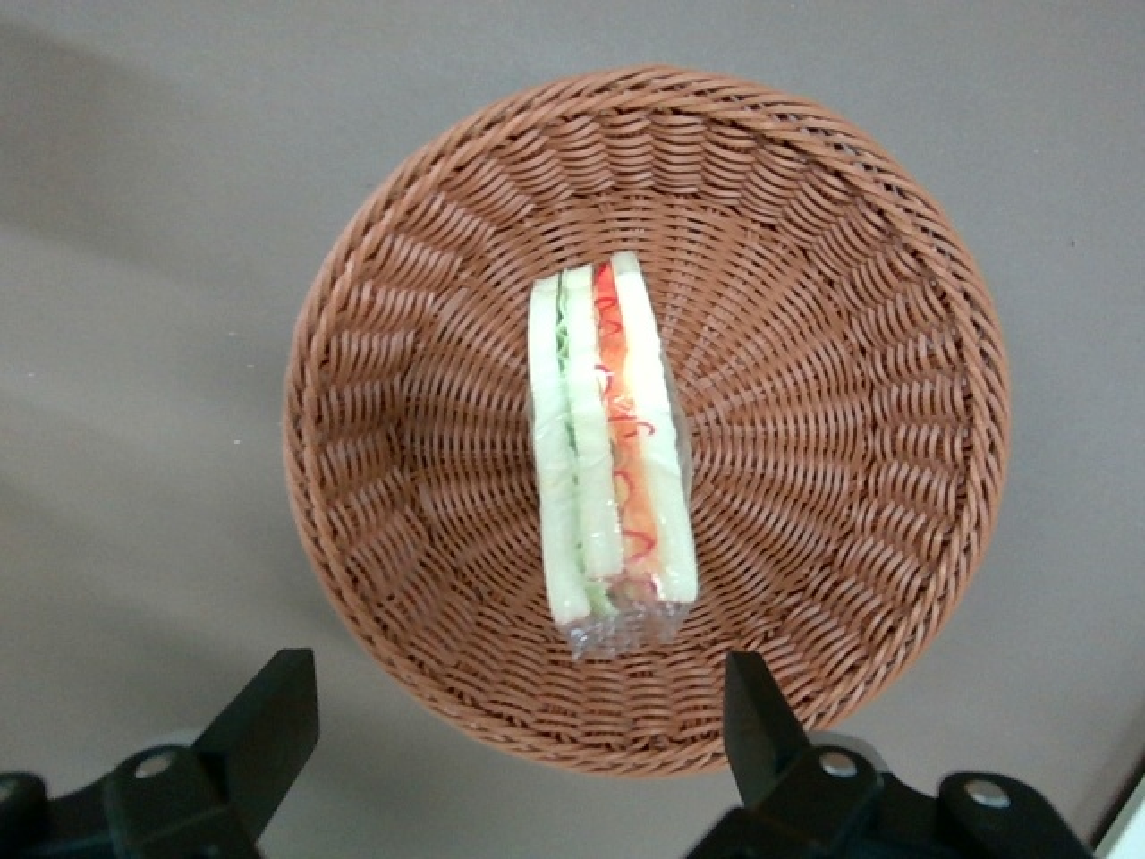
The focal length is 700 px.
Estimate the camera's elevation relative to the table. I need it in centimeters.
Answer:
33.0 cm
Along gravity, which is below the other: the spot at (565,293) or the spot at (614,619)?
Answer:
The spot at (565,293)
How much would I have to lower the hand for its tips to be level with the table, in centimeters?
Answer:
18.0 cm
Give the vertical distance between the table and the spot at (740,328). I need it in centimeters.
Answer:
1.9 cm
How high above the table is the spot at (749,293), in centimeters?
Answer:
1.6 cm
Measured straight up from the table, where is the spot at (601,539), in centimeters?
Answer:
12.2 cm
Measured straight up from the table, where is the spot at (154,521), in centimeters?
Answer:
0.0 cm
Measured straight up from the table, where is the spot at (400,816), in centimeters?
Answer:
0.0 cm
